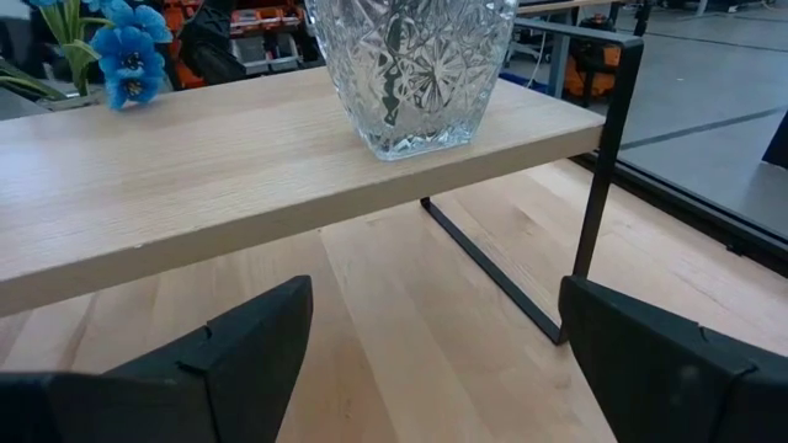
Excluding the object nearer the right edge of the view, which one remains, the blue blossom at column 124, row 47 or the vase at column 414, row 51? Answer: The blue blossom
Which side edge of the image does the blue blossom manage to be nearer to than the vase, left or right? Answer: Left
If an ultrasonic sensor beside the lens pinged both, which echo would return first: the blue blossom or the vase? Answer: The vase
